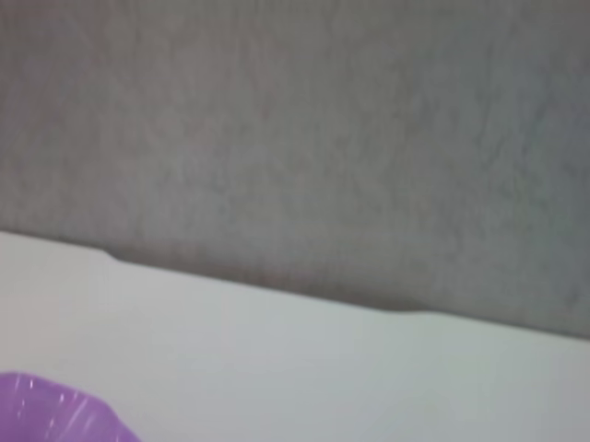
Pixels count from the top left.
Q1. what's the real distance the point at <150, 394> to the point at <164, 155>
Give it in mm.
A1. My estimate is 326 millimetres.

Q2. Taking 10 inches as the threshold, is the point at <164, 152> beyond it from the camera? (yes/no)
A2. Yes

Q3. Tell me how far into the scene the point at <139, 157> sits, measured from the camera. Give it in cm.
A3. It's about 66.9 centimetres away.

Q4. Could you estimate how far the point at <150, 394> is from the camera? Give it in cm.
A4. Somewhere near 40.8 centimetres.

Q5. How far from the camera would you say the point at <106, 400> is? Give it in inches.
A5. I'd say 15.6 inches.

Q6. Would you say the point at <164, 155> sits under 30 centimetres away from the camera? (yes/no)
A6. No

